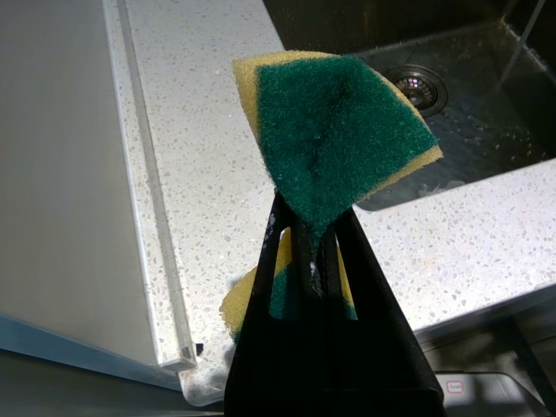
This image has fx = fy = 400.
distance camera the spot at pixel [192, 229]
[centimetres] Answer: It's roughly 30.5 cm from the lens.
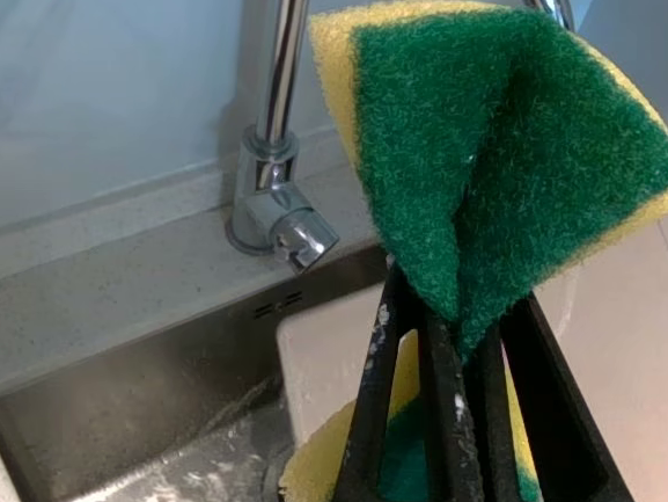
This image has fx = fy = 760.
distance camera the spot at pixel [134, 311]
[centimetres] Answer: It's roughly 57.2 cm from the lens.
